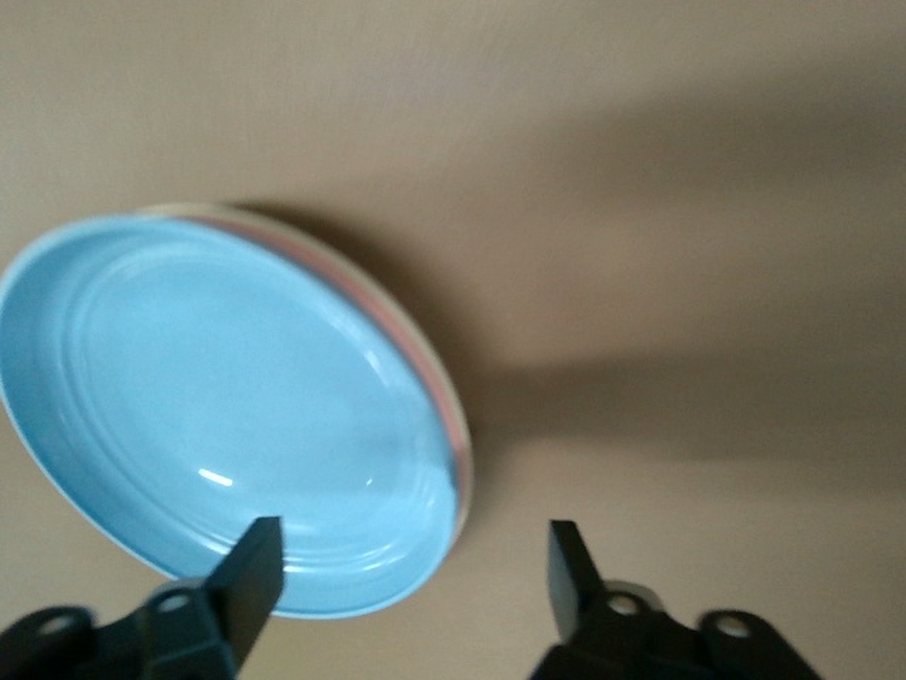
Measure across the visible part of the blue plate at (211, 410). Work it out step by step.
Actual size ≈ 20.0 cm
Opposite edges: (27, 248), (443, 560)
Size in the image = √((443 - 27)² + (560 - 248)²) = 520 px
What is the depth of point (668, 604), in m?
0.24
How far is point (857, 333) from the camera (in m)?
0.18
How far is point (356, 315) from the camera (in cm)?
19.1
